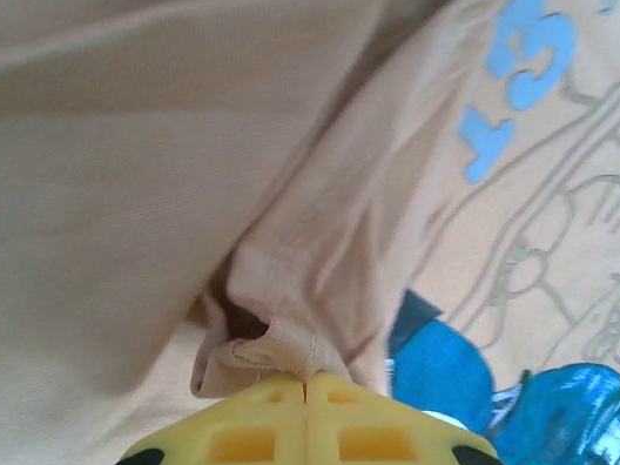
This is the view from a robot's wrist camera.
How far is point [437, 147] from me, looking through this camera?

10.4 cm.

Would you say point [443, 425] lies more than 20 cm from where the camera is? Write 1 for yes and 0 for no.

0

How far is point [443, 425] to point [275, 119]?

5.9 cm.

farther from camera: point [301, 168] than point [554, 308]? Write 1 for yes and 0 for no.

0

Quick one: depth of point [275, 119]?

8.6 cm.

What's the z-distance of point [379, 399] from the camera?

7.8 cm.

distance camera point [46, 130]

7.4 cm.

